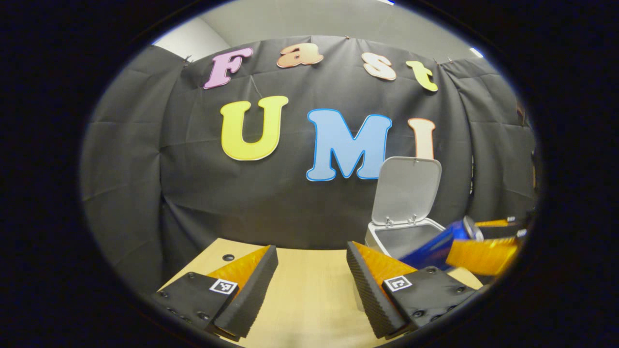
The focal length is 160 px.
The lid at (408, 188) lies at a distance from the spot at pixel (255, 240) of about 67 centimetres.
The segment joining the spot at pixel (396, 169) and the spot at pixel (289, 155) has a length of 41 centimetres.
The camera's distance to the lid at (408, 188) comes out to 34 centimetres.
Comparing how far the spot at pixel (239, 266) and the spot at pixel (255, 240) are from the camera, the nearer is the spot at pixel (239, 266).
The camera is separated from the spot at pixel (396, 169) by 34 centimetres.
The distance of the spot at pixel (239, 266) from the spot at pixel (233, 139) is about 64 centimetres.
